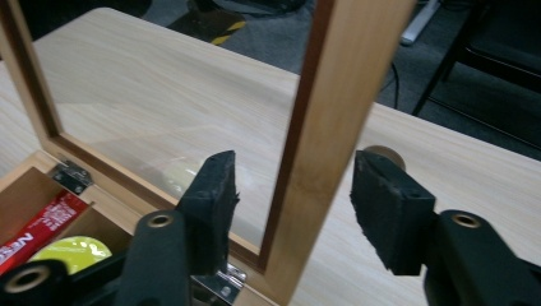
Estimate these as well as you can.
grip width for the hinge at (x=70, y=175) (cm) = 1.8
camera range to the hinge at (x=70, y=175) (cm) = 21.1
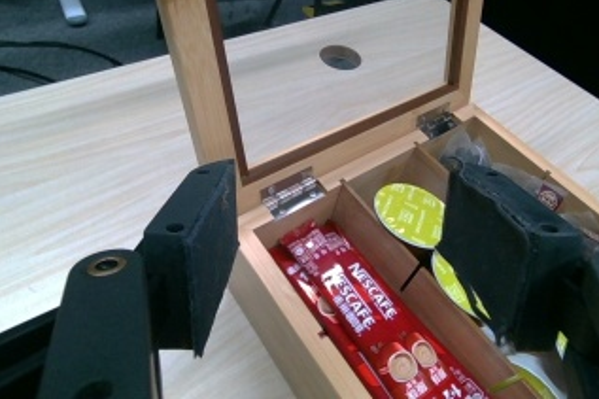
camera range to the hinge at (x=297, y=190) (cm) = 25.2
